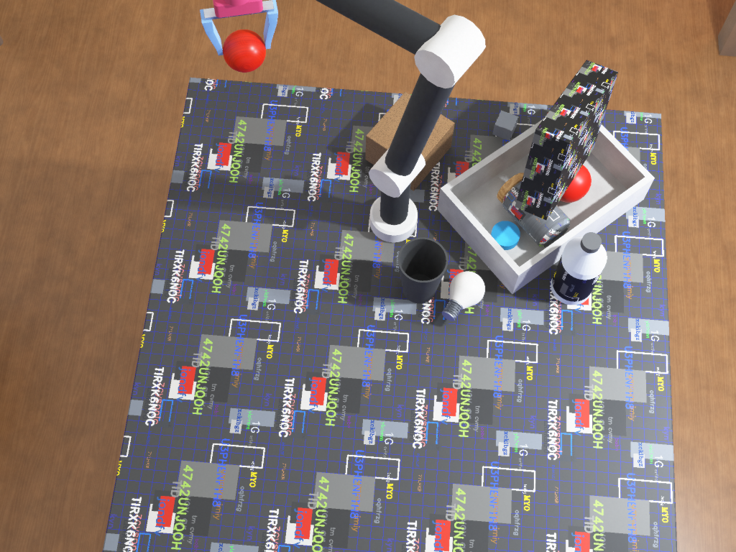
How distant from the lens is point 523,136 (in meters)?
1.81

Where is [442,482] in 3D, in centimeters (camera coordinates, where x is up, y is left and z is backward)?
(-31.8, -11.5, -164.1)

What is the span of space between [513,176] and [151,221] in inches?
49.56

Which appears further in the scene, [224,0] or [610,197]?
[610,197]

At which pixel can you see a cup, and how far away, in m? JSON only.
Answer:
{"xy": [421, 267], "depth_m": 1.764}

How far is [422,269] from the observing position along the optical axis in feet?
5.81

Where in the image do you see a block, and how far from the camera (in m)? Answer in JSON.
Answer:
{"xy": [505, 125], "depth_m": 1.873}

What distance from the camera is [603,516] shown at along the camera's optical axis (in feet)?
5.32

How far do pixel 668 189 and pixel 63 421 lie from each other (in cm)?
164.7

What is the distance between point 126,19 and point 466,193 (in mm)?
1574

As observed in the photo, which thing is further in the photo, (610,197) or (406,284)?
(610,197)

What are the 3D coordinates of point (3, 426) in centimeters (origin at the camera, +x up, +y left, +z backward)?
(-35.7, 86.5, -252.5)

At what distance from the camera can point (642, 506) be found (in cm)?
163.0

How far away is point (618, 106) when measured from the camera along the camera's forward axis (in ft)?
9.59

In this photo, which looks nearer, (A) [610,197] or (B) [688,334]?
(A) [610,197]

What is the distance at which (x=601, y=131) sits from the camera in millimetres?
1821

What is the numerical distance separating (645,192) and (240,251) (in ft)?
2.29

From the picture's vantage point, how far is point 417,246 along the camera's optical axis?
5.607 feet

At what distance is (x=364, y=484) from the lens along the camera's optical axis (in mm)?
1638
